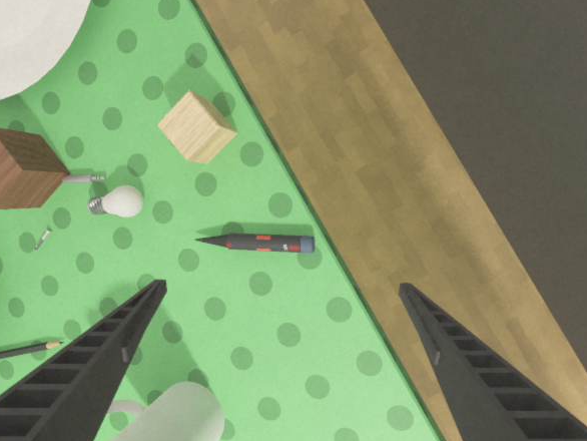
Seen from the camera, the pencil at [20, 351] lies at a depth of 399 mm.
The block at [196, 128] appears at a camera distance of 301 mm.
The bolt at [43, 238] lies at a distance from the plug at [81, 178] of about 78 mm.
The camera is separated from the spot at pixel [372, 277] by 1213 mm.
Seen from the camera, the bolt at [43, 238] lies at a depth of 386 mm.
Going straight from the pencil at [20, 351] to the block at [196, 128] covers 309 mm.
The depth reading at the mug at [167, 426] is 298 mm.
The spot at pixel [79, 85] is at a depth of 369 mm.
